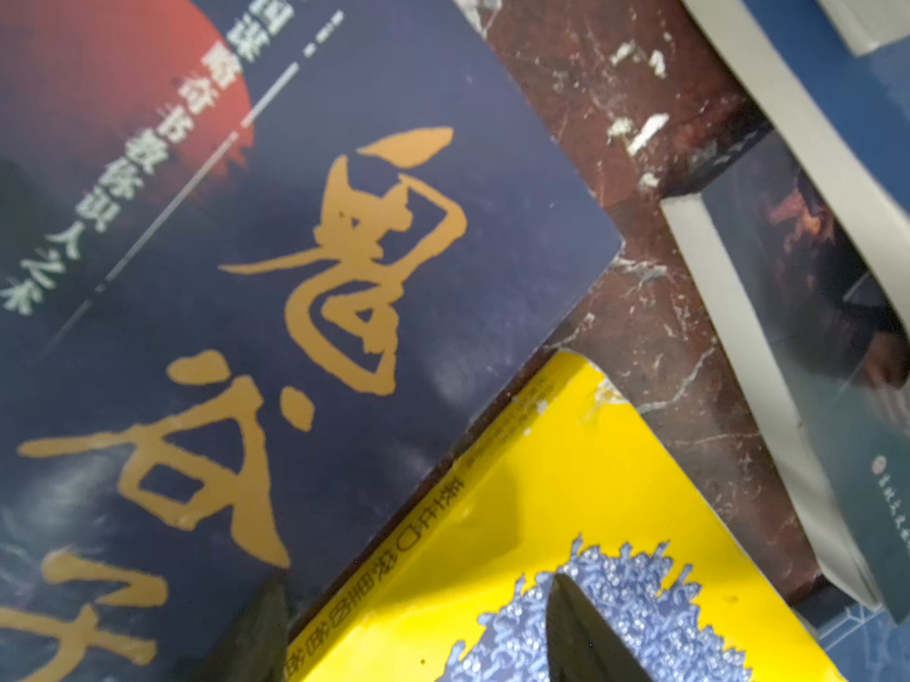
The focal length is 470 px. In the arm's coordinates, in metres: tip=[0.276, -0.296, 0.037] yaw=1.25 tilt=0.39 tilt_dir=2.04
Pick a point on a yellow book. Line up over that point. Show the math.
Yellow book: at (508, 493)
Going straight down, the gripper lands at: (404, 563)
Offset right in the picture: about 0.024 m
Offset up in the picture: about 0.013 m
Picture right, in the arm's axes = (cos(yaw), sin(yaw)) = (cos(1.25), sin(1.25)) = (0.315, 0.949)
Picture up, in the arm's axes = (-sin(yaw), cos(yaw)) = (-0.949, 0.315)
Move = offset right * picture right + offset up * picture up = 0.024 * (0.315, 0.949) + 0.013 * (-0.949, 0.315) = (-0.005, 0.027) m
New position = tip + move = (0.276, -0.296) + (-0.005, 0.027) = (0.271, -0.269) m
Length of the move = sqrt((-0.005)^2 + 0.027^2) = 0.027 m
Already lined up (within 0.02 m)? 0.027 >= 0.02, so no
